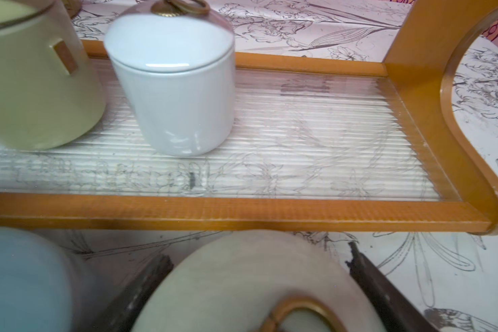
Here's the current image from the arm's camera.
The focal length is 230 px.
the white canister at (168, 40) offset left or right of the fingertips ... left: 1.9 inches
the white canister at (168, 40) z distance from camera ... 4.8 inches
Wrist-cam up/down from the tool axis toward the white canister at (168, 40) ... up
